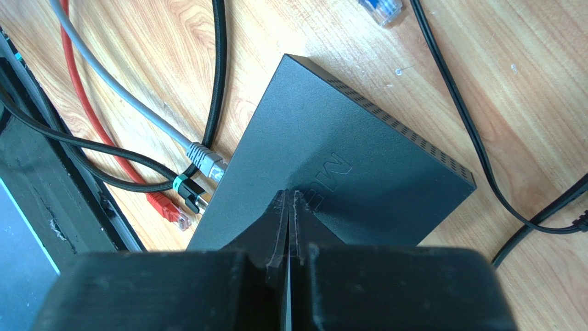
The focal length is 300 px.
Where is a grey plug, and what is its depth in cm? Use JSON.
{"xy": [206, 160], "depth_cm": 18.3}
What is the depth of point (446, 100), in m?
0.13
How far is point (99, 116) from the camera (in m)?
0.25
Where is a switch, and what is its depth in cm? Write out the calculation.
Location: (345, 155)
Edge pixels: (236, 147), (422, 240)
Apparent size = sqrt((422 - 236)^2 + (240 - 147)^2) = 208 px
Actual size ≈ 10.0 cm
Distance from the camera = focal length * actual size / apparent size = 300 * 10.0 / 208 = 14.4 cm
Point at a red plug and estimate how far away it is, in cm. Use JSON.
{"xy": [168, 208], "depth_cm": 22.5}
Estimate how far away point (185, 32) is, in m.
0.19
